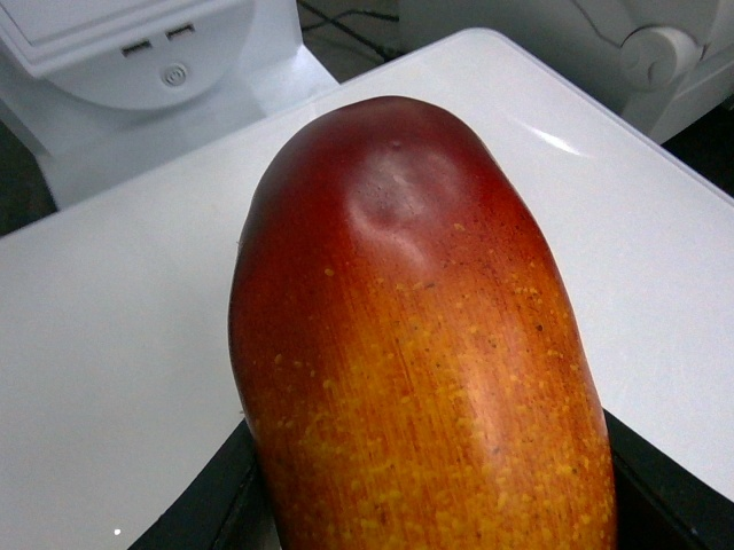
Is point (351, 279) further away from the camera than point (672, 379)?
Answer:
no
What is the distance between the camera and point (654, 366) (inches)? No need to be exact. Leave out the unit.
Answer:
7
How far is point (672, 379) located from point (351, 279) (inches)? No need to be exact. Leave out the unit.
Answer:
7
Give the depth of point (713, 453) relative to the camera. [inches] No need to be exact. Leave out the unit.
Answer:
6
How much distance separates the camera from point (588, 24) (inches)? No need to be exact. Leave out the unit.
Answer:
10
Find the distance between point (110, 289) and the camera. [inches] No need to be exact. Leave out the unit.
Answer:
8
what's the real distance point (713, 453) to the mango near (424, 332)
[inches] No need to be exact. Leave out the unit.
Answer:
6
